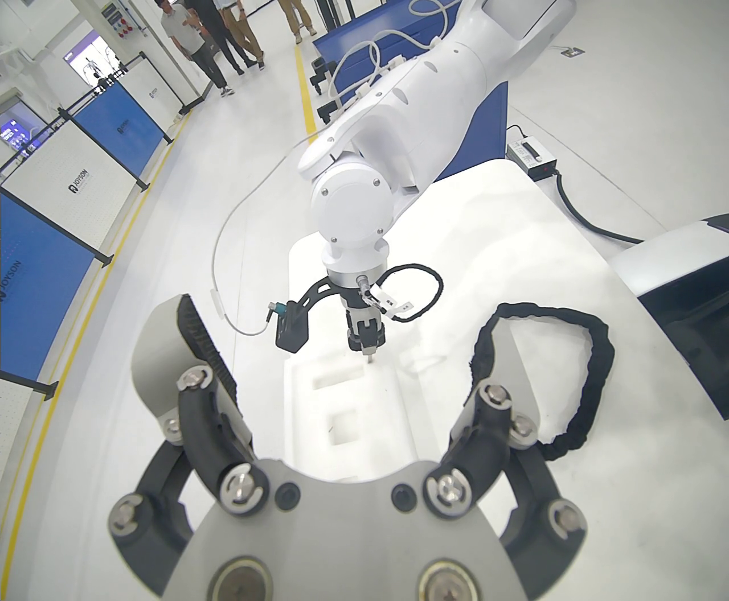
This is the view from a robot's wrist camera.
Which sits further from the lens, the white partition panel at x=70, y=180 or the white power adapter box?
white partition panel

